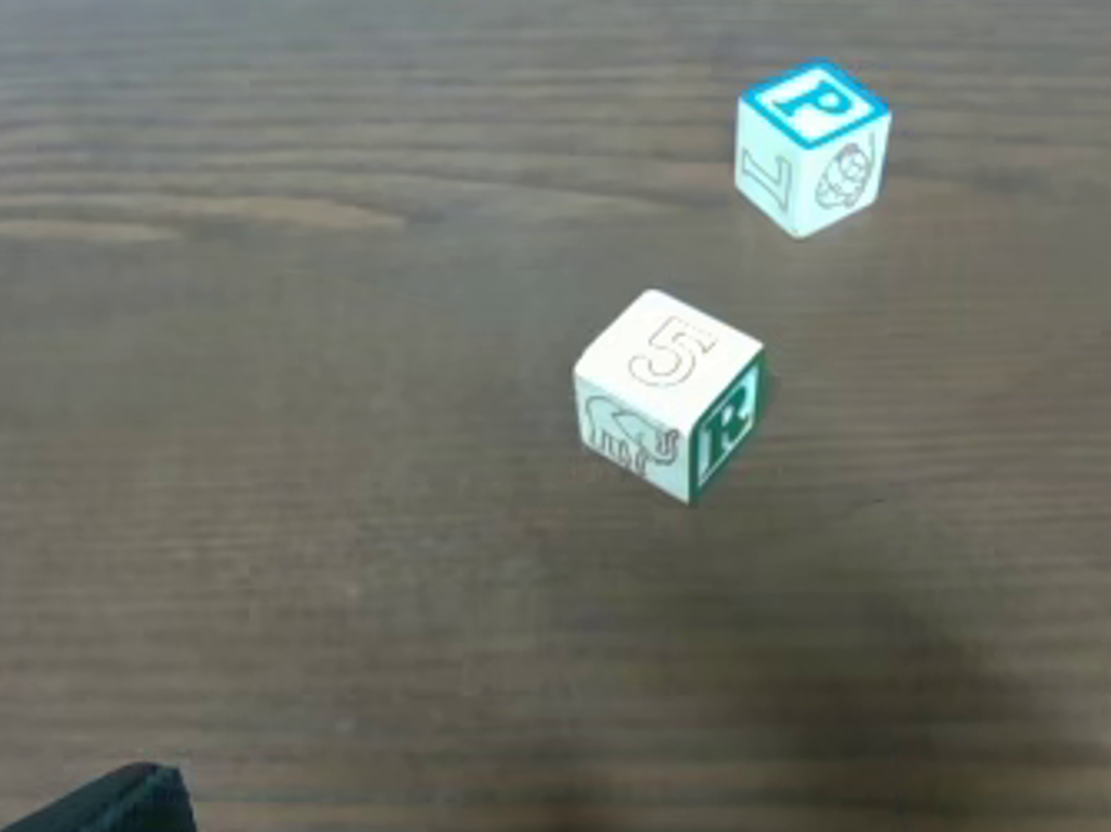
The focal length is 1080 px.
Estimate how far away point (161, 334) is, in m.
0.274
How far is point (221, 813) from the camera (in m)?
0.202
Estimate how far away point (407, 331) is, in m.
0.275
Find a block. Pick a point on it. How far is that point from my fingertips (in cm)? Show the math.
Where the fingertips would meet: pixel (672, 826), depth ≈ 9.5 cm
Block: pixel (813, 121), depth ≈ 27.9 cm
Forward = object depth - fingertip depth = 27.9 - 9.5 = 18.4 cm
Right of the fingertips ≈ 3.4 cm
Down from the fingertips ≈ -11.7 cm
Distance = sqrt(forward^2 + right^2 + down^2) = sqrt(18.4^2 + 3.4^2 + (-11.7)^2) = 22.1 cm
